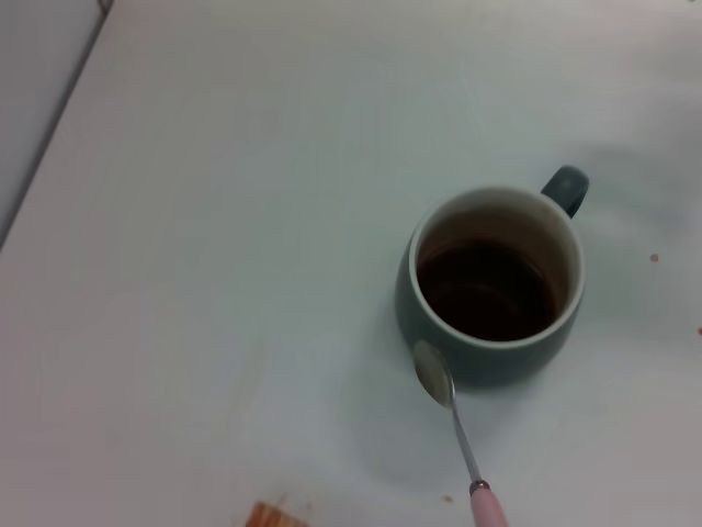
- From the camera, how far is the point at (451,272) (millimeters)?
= 384
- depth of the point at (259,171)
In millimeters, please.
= 422
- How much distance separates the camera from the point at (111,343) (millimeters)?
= 394
